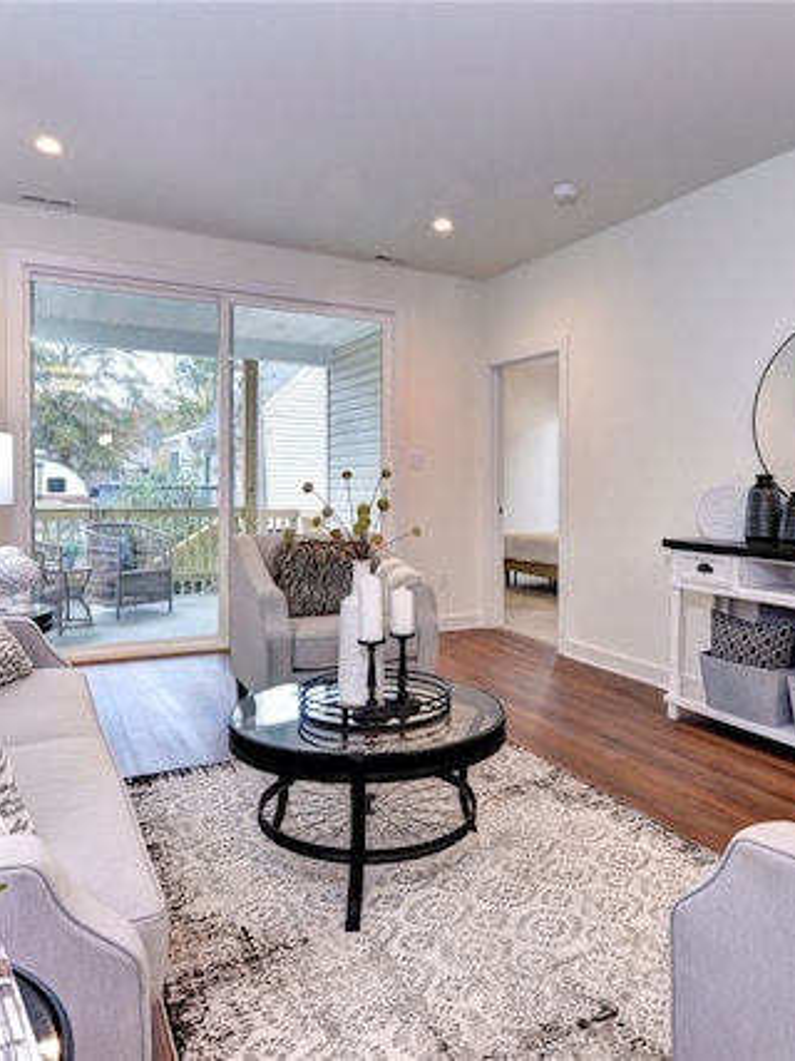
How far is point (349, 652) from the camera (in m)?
2.254
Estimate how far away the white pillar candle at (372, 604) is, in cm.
217.8
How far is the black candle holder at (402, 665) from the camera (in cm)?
230.3
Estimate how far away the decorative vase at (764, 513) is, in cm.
344.1
